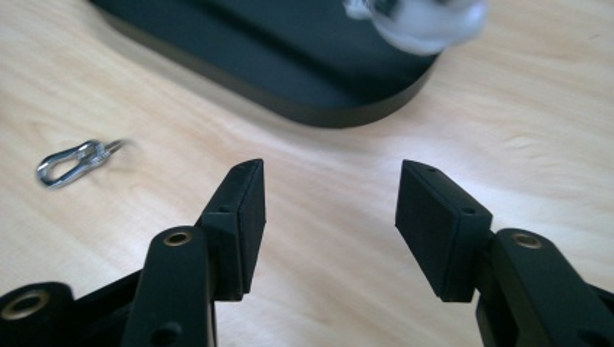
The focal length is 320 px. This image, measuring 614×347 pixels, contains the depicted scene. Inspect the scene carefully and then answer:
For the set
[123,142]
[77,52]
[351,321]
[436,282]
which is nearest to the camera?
[436,282]

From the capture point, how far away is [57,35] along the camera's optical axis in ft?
0.820

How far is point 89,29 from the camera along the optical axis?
0.249m

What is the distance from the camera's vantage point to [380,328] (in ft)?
0.573

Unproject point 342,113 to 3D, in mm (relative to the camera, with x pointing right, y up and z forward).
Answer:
(21, 36, 188)

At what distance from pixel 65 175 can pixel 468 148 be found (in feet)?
0.868

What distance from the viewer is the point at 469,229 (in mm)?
71

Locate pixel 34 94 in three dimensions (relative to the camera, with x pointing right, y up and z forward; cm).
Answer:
(-20.5, 5.9, 23.5)

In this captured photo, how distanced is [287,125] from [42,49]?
8.23 inches

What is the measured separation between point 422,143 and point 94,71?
0.804 feet

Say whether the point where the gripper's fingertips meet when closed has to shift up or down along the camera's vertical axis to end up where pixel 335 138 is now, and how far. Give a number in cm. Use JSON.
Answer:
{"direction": "up", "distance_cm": 3.0}

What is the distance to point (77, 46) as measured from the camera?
24.5 centimetres

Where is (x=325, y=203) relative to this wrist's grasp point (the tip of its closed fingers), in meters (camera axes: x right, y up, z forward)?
(0.003, -0.012, 0.084)

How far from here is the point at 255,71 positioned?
226 mm

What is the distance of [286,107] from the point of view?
0.645ft

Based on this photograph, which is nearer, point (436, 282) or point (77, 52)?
point (436, 282)

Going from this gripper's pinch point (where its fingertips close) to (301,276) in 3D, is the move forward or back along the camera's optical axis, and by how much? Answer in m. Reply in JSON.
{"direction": "forward", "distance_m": 0.073}

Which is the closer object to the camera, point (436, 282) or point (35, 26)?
point (436, 282)

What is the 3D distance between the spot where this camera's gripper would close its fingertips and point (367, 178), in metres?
0.092

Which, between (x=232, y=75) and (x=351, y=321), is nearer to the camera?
(x=351, y=321)

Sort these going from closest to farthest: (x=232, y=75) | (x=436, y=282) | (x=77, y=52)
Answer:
(x=436, y=282)
(x=232, y=75)
(x=77, y=52)

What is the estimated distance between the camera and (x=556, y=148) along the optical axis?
0.197 m

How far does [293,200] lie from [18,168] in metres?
0.196

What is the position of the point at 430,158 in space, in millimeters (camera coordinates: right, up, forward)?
(79, 10, 200)

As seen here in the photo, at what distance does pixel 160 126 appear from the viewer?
0.722 ft

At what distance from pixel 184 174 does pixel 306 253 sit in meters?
0.096

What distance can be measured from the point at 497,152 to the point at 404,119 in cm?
6.1
